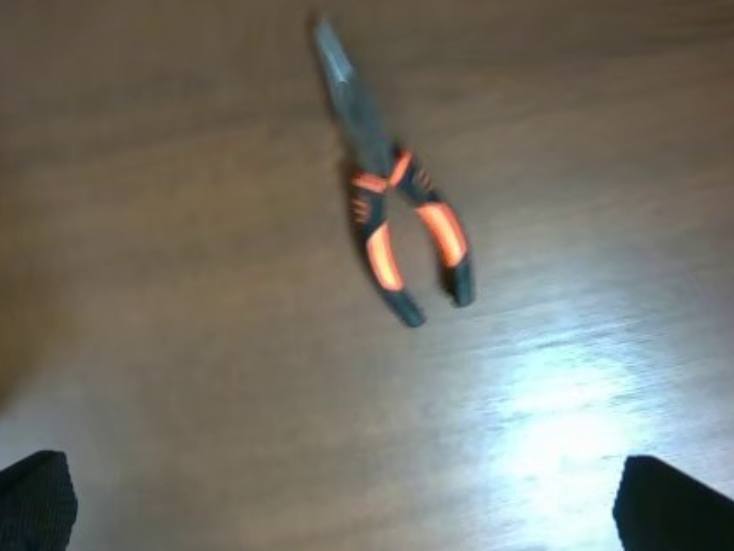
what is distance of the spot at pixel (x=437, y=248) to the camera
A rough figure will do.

Approx. 0.32 metres.

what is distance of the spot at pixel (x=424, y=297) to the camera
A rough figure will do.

Approx. 0.33 metres.

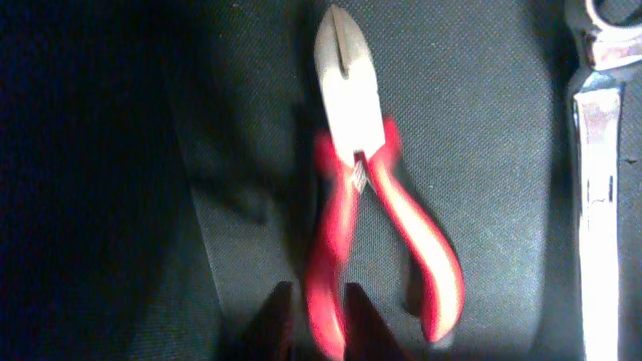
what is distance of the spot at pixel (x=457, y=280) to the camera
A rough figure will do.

Approx. 0.10 metres.

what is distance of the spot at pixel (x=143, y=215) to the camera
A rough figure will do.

Approx. 0.09 metres.

